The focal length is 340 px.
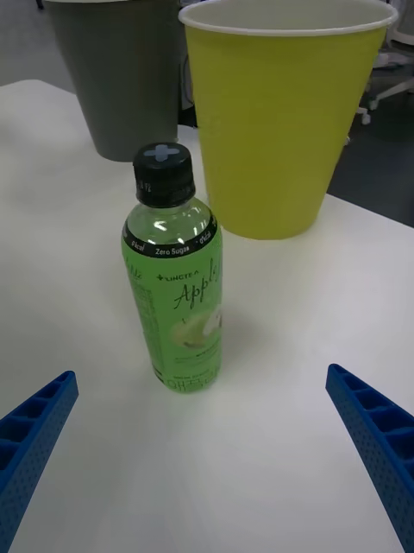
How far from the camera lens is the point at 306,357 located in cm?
31.8

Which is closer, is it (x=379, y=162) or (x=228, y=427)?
(x=228, y=427)

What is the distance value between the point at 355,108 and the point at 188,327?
0.29 m

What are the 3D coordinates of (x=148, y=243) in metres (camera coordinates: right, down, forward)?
(-0.029, -0.019, 0.183)

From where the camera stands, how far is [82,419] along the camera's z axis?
281mm

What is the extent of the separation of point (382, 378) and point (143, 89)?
1.636 feet

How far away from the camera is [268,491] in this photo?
242 mm

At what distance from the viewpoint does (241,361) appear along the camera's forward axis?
318 millimetres

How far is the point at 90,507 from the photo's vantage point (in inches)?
9.26

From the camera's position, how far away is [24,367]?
1.036ft

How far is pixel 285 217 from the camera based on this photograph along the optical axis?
1.350 feet

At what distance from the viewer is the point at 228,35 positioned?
0.28 meters

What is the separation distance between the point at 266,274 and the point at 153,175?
256mm

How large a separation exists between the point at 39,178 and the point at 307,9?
1.503ft

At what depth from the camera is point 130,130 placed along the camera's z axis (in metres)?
0.55

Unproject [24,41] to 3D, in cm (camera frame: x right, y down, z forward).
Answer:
(-83.8, -111.1, 157.1)

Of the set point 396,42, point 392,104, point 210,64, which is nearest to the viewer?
point 210,64

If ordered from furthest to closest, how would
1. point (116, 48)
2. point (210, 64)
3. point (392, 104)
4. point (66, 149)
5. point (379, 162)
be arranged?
1. point (392, 104)
2. point (379, 162)
3. point (66, 149)
4. point (116, 48)
5. point (210, 64)

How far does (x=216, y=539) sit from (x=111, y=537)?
7.0cm

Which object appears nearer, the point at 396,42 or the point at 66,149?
the point at 66,149

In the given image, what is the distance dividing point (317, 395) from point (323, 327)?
7.5 centimetres

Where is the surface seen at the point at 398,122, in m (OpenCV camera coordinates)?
(1.400, -1.129, 2.411)

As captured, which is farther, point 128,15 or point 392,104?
point 392,104
